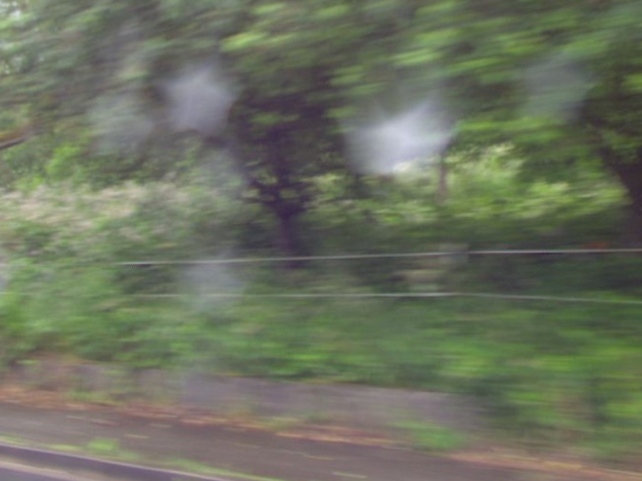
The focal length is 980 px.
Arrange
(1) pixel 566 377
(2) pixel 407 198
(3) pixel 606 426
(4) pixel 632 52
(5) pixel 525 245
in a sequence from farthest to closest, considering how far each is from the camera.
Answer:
1. (2) pixel 407 198
2. (5) pixel 525 245
3. (1) pixel 566 377
4. (3) pixel 606 426
5. (4) pixel 632 52

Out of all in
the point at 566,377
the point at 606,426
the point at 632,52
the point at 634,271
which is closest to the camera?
the point at 632,52

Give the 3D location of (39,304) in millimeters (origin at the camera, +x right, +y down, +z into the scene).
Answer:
(-3629, 796, 12324)

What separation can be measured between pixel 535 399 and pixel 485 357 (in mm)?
485

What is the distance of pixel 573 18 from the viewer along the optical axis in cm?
629

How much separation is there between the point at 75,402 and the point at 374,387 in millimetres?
3311

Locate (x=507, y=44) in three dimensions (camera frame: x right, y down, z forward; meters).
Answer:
(1.13, -1.17, 6.29)

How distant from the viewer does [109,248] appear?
14.8m

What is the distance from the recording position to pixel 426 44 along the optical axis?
22.1 feet

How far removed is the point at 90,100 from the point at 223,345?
2.93 meters

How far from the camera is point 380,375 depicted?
316 inches

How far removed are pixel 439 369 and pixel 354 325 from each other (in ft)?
3.36

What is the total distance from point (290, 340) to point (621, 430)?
9.49ft

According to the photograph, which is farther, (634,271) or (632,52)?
(634,271)

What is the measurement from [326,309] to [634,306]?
304cm

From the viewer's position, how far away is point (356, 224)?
43.0ft

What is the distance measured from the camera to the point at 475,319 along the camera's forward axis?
8201 millimetres

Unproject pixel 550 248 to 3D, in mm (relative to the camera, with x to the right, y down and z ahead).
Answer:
(2416, 95, 10873)

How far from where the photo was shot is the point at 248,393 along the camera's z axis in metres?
8.50

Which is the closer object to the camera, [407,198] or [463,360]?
[463,360]

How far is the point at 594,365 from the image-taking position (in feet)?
22.4

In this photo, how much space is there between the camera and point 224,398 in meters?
8.69
